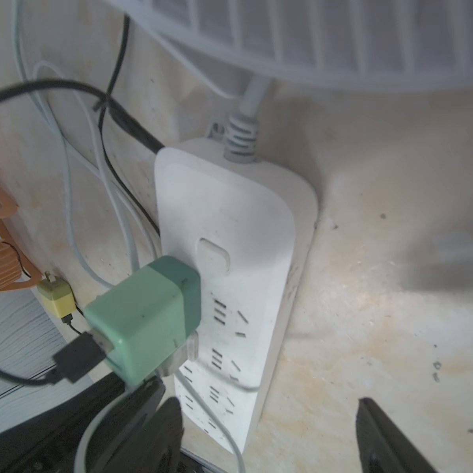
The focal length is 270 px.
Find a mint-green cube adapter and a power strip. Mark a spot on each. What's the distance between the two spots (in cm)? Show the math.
Mint-green cube adapter: pixel (147, 312), depth ≈ 11.2 cm
Power strip: pixel (236, 212), depth ≈ 10.1 cm
Offset in the image plane ≈ 5.5 cm
Depth offset = 11.2 - 10.1 = 1.1 cm
Distance = √(offset in the image plane² + depth offset²) = √(5.5² + 1.1²) = 5.6 cm
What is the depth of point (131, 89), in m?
0.147
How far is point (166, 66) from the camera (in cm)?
12.8
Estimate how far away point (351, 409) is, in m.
0.163
